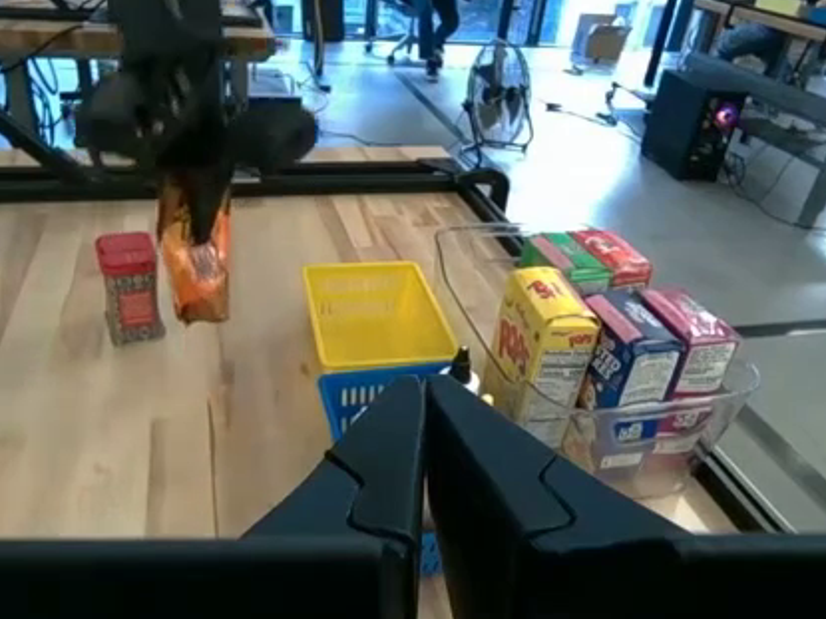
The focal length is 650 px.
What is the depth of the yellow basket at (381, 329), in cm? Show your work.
True size ≈ 11.8 cm
Edges: (311, 319), (438, 308)
Size in the image = √((438 - 311)² + (319 - 308)²) = 127 px
Distance = focal length × true size / size in the image = 650 × 11.8 / 127 = 60.4 cm
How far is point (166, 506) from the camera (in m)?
0.436
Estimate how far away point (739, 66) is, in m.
3.247
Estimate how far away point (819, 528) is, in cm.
152.6
